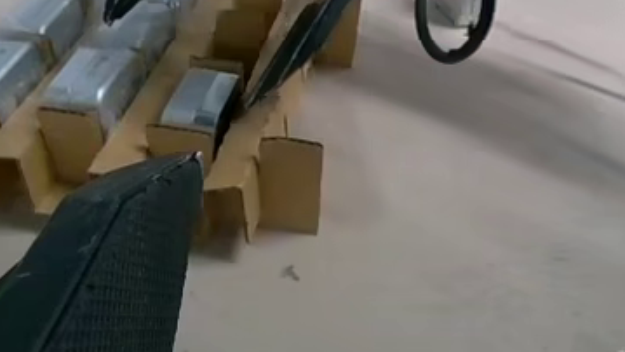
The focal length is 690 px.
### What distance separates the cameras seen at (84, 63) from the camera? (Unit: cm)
28.4 cm

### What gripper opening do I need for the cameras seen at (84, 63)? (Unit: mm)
30 mm

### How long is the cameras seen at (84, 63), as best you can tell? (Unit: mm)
53 mm

